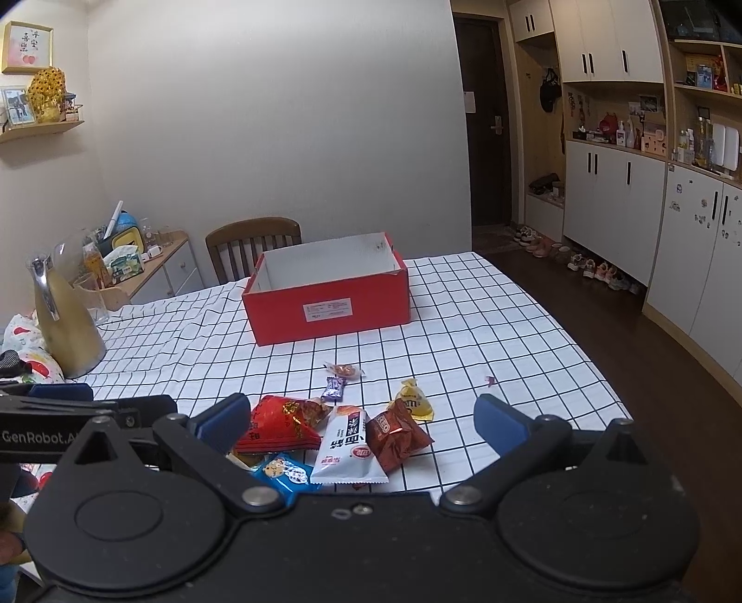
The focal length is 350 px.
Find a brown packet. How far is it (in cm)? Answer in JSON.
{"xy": [395, 436], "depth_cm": 33.3}
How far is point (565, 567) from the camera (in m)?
0.03
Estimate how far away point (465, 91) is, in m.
2.50
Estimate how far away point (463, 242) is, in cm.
155.8
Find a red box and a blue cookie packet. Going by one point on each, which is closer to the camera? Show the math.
Red box: at (351, 283), depth ≈ 54.9 cm
Blue cookie packet: at (279, 471), depth ≈ 32.7 cm
Comparison: 32.7 < 54.9
Answer: blue cookie packet
